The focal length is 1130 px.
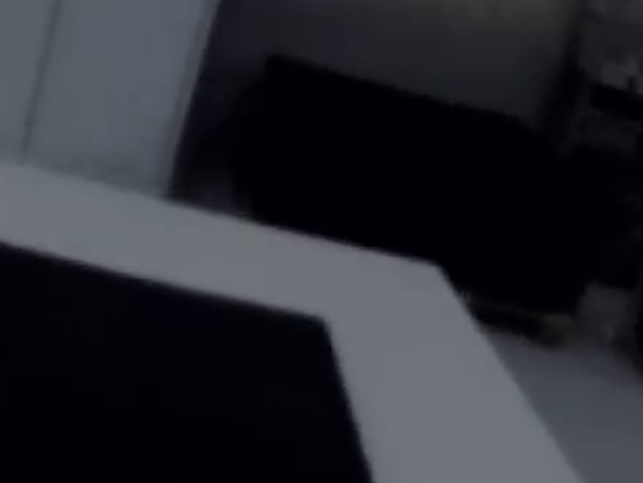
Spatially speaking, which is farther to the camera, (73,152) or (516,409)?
(73,152)

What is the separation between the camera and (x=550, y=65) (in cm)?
433.8

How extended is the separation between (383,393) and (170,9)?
2859 millimetres

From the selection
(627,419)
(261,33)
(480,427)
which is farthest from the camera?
(261,33)

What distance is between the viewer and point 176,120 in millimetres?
3667

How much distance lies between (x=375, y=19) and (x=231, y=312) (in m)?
3.443

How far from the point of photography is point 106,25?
3.534 m

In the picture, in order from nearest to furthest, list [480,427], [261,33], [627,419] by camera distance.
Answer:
[480,427] → [627,419] → [261,33]

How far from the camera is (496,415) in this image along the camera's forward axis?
0.886 m

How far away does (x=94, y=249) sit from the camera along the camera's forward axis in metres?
0.979

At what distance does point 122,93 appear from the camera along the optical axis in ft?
11.879

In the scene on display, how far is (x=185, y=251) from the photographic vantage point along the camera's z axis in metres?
1.052

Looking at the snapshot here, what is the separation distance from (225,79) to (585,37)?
140.7cm

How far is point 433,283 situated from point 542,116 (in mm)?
3343

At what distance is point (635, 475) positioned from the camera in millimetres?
2692

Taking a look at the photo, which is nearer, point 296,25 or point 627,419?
point 627,419

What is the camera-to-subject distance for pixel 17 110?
11.832 feet

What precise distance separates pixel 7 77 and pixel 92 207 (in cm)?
265.4

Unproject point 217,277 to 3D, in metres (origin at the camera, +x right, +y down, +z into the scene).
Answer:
(-0.094, 0.033, 1.009)

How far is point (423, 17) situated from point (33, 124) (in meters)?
1.551

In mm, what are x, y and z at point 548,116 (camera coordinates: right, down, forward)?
(908, -494, 4384)

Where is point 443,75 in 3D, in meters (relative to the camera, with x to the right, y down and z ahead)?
(0.475, -0.641, 4.307)

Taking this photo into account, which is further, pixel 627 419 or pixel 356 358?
pixel 627 419
